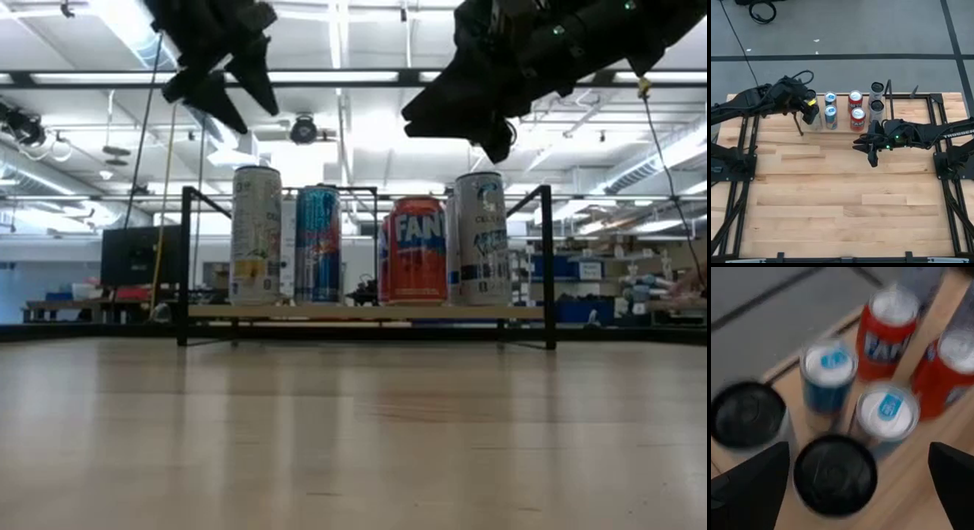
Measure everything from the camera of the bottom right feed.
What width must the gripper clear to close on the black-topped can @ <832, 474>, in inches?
~2.1 inches.
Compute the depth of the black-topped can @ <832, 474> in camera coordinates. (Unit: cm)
~16.1 centimeters.
